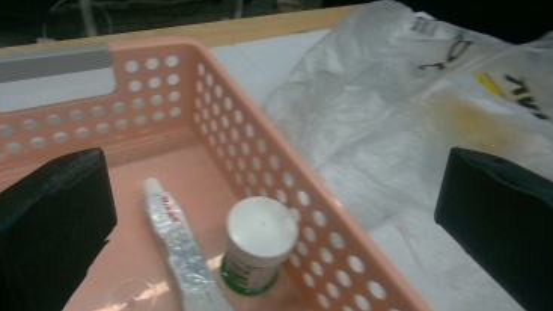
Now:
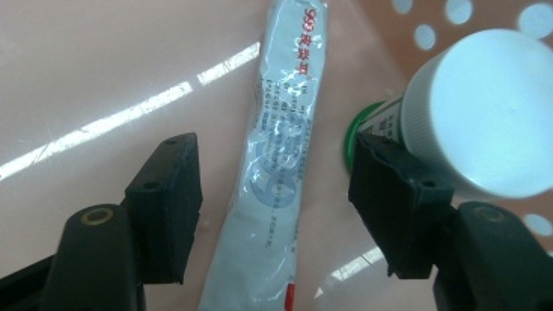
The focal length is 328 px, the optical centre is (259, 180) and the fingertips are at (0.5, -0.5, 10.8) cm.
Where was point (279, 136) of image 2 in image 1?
[182, 251]
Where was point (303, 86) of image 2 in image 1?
[180, 226]
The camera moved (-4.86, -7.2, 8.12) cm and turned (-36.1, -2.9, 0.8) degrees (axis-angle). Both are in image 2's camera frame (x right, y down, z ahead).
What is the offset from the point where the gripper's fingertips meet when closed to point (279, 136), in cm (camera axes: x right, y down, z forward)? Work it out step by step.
Same point in image 1: (182, 251)
Lens distortion: small
With the camera's turn undone = (182, 251) rotated by (36.1, 2.9, -0.8) degrees = (195, 36)
Parallax in y = 36 - 136 = -100 px
Pixels from centre = 36 - 180 = -144 px
Depth = (focal length * move down - pixels from centre * move ahead) / parallax = (328 * (-7.2) - (-144) * 8.12) / (-100) = (-2361.6 - (-1169.28)) / (-100) = -1192.32 / (-100) = 11.9 cm
Right of the camera = (x - centre x) * depth / focal length = (279 - 259) * 11.9 / 328 = 0.7 cm
Down from the camera = (y - centre y) * depth / focal length = (136 - 180) * 11.9 / 328 = -1.6 cm
From the fingertips = (right, down, depth) - fingertips = (0.7, -1.6, 11.9) - (0.5, -0.5, 10.8) = (0.2, -1.1, 1.1) cm
Between the fingers? maybe
